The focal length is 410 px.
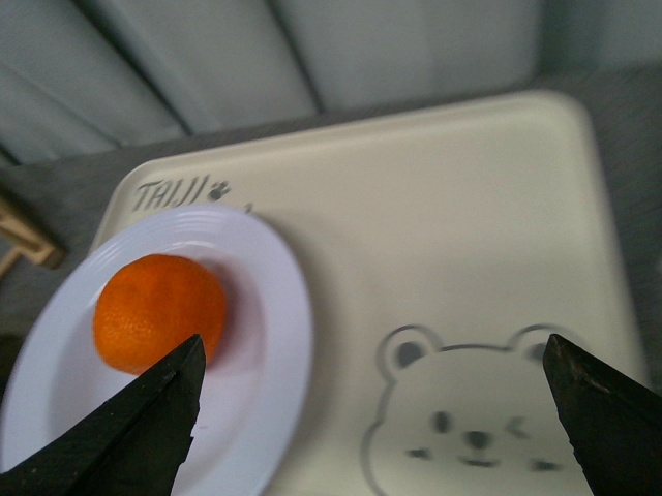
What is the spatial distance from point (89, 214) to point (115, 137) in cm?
7.9

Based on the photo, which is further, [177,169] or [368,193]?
[177,169]

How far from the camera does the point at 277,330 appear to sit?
0.264 metres

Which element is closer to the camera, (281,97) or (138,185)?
(281,97)

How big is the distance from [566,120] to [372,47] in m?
0.148

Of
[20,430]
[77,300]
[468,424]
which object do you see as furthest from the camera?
[77,300]

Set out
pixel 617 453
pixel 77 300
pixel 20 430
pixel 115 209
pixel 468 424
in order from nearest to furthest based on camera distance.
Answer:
pixel 617 453 → pixel 468 424 → pixel 20 430 → pixel 77 300 → pixel 115 209

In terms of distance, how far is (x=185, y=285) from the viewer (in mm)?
250

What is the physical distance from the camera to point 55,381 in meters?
0.294

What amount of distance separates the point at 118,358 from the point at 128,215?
188 millimetres

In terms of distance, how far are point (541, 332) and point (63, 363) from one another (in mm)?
328

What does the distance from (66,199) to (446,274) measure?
0.386 m

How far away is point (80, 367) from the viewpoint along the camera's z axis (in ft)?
0.974

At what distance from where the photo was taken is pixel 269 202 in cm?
35.1

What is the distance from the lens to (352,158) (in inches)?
13.97

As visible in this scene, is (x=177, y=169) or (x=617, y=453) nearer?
(x=617, y=453)

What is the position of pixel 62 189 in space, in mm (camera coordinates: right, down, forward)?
(-286, -67, 434)

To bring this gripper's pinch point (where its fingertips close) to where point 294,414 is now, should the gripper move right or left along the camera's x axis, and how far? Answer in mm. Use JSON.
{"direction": "left", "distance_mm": 29}

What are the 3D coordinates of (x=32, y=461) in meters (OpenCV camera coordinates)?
(-0.045, 0.032, 0.062)

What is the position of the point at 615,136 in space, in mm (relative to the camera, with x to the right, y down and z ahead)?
(186, -76, 267)

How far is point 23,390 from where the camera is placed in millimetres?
296

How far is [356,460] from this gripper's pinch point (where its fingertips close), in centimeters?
15.4

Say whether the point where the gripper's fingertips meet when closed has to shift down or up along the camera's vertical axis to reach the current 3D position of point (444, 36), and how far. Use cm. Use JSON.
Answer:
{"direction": "up", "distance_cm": 16.8}

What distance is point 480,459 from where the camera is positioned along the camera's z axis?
210mm

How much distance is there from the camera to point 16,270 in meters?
0.380

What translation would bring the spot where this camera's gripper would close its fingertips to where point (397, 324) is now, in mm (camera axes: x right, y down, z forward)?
(34, 23, 162)

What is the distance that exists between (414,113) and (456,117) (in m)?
0.034
